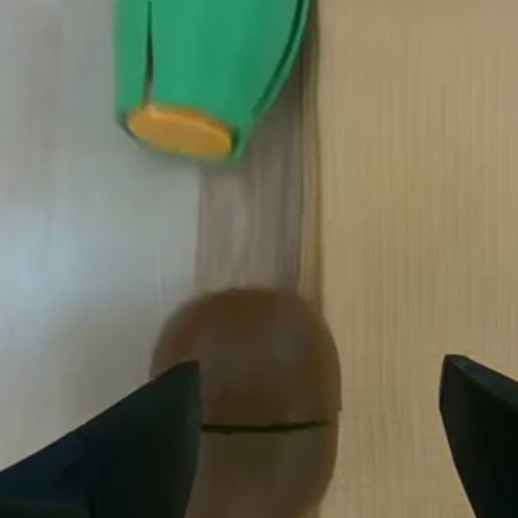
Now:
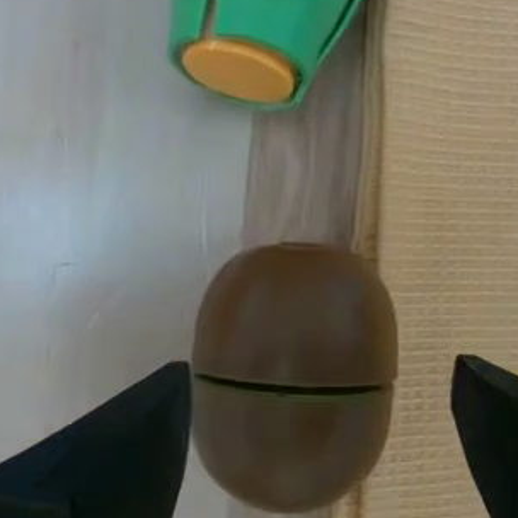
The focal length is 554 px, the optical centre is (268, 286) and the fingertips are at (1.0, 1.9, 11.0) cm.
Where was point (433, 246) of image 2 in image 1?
[372, 289]
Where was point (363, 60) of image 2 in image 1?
[301, 119]
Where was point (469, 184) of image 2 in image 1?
[402, 233]
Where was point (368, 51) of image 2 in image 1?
[304, 112]
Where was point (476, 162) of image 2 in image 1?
[408, 214]
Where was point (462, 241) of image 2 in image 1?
[398, 284]
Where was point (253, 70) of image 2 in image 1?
[194, 134]
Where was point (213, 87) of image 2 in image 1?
[160, 148]
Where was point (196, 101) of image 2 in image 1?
[146, 159]
